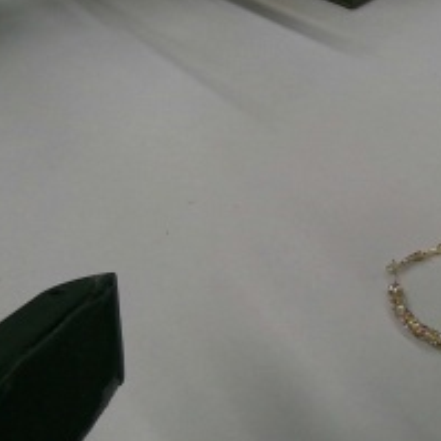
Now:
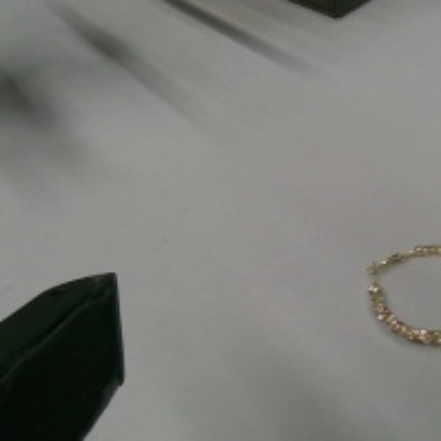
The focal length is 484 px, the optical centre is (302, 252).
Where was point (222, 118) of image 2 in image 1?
[231, 107]
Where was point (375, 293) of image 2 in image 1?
[395, 294]
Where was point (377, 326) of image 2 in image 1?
[398, 330]
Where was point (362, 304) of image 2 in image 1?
[381, 305]
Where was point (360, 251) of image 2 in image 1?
[378, 248]
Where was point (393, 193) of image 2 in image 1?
[413, 188]
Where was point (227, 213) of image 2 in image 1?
[234, 206]
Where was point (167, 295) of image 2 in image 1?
[169, 291]
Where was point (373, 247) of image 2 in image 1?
[392, 244]
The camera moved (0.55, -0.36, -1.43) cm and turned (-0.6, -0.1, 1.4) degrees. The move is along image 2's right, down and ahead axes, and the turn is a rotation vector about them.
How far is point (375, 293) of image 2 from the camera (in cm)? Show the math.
Match in image 1: (395, 294)
Lens distortion: small
With the camera's turn undone = (395, 294) rotated by (0.6, 0.1, -1.4) degrees = (397, 287)
Disparity in x = 397 − 375 = 22 px
Pixels from centre = 397 − 302 = 95 px
Depth = (focal length × move right − pixels from centre × move ahead) / disparity = (484 × 0.55 − 95 × (-1.43)) / 22 = (266.2 − (-135.85)) / 22 = 402.05 / 22 = 18.3 cm
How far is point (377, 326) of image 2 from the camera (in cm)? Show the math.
Match in image 1: (398, 330)
Lens distortion: small
With the camera's turn undone = (398, 330) rotated by (0.6, 0.1, -1.4) degrees = (401, 322)
Disparity in x = 401 − 377 = 24 px
Pixels from centre = 401 − 302 = 99 px
Depth = (focal length × move right − pixels from centre × move ahead) / disparity = (484 × 0.55 − 99 × (-1.43)) / 24 = (266.2 − (-141.57)) / 24 = 407.77 / 24 = 17.0 cm
